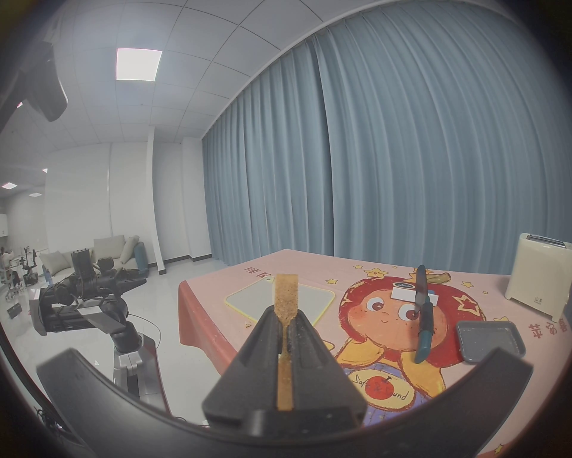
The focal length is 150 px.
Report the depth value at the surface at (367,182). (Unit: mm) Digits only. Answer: 985
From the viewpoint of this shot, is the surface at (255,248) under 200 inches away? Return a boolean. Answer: true
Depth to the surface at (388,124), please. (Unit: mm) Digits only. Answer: 784
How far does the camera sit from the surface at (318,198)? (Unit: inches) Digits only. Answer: 49
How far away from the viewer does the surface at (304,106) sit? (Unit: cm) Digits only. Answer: 120
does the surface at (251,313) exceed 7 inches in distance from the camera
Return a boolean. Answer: true
